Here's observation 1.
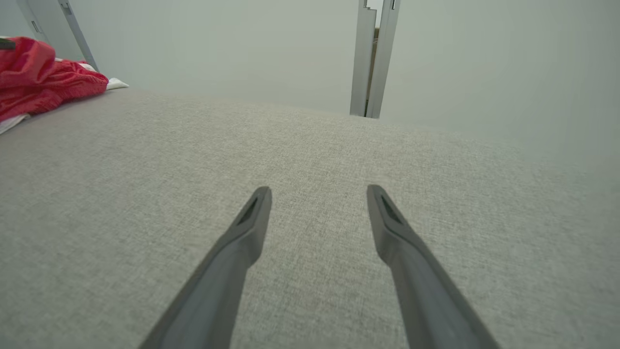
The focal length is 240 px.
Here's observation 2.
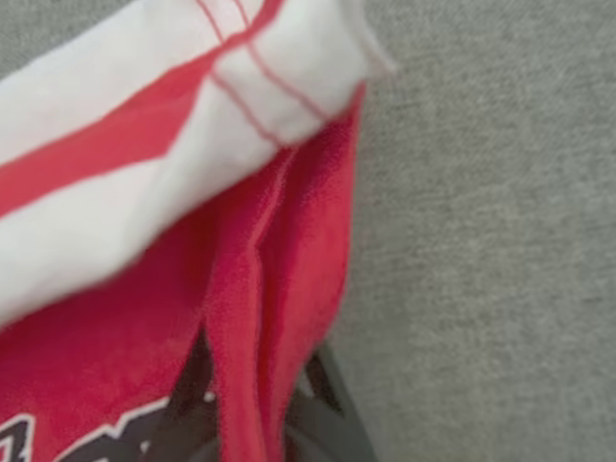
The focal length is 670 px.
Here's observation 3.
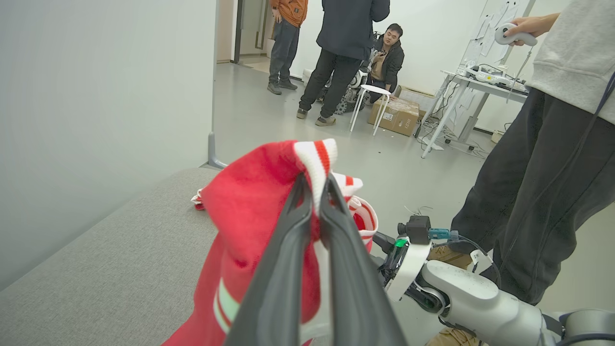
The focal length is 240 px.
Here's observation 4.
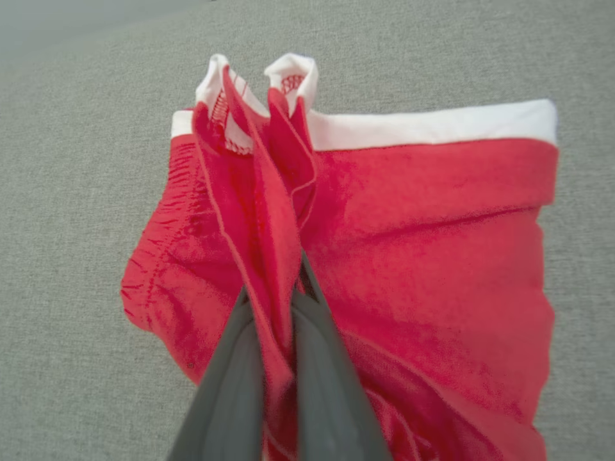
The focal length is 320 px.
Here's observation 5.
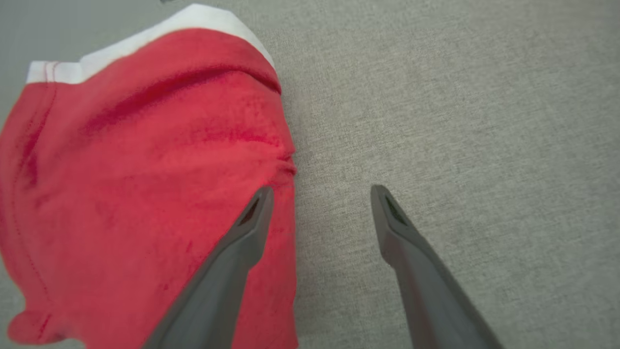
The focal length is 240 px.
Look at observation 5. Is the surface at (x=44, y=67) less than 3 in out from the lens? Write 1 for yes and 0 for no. 0
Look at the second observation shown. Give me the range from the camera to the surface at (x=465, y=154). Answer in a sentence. From the lens, the surface at (x=465, y=154) is about 4.5 in away.
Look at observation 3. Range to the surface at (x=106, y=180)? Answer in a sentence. From where the picture was taken, the surface at (x=106, y=180) is about 28.5 in away.
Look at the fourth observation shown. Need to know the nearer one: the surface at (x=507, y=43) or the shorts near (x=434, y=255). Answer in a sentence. Out of the surface at (x=507, y=43) and the shorts near (x=434, y=255), closest to the camera is the shorts near (x=434, y=255).
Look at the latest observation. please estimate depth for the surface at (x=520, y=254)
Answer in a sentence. The camera sees the surface at (x=520, y=254) at a depth of 4.5 in.
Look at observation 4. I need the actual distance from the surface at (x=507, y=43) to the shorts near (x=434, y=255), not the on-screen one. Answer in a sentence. Measured in 3D, the distance from the surface at (x=507, y=43) to the shorts near (x=434, y=255) is 5.9 in.
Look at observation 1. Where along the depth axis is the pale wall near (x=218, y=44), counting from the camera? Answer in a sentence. The distance from the camera to the pale wall near (x=218, y=44) comes out to 25.2 in.
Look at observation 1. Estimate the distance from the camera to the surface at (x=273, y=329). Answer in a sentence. The distance from the camera to the surface at (x=273, y=329) is 4.0 in.
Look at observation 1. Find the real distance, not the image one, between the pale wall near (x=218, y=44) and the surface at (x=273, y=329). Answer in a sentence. The distance of the pale wall near (x=218, y=44) from the surface at (x=273, y=329) is about 28.2 in.
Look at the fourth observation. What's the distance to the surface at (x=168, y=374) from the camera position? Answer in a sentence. The surface at (x=168, y=374) appears at a camera distance of 6.3 in.
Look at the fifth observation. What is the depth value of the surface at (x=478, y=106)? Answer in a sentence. The range from the camera to the surface at (x=478, y=106) is 5.5 in.
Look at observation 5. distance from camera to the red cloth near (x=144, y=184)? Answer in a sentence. The red cloth near (x=144, y=184) sits 4.4 in from the camera.
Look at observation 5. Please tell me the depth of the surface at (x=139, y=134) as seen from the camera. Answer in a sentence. The distance from the camera to the surface at (x=139, y=134) is 4.5 in.
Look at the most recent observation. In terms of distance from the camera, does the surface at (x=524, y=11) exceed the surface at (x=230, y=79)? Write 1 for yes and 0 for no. 1
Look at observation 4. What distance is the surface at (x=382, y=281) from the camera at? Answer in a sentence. The estimated depth of the surface at (x=382, y=281) from the camera is 6.0 in.
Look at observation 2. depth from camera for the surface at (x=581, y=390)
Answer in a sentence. From the lens, the surface at (x=581, y=390) is about 3.9 in away.
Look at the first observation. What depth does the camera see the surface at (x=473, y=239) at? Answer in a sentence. Measured from the camera, the surface at (x=473, y=239) is 5.4 in away.
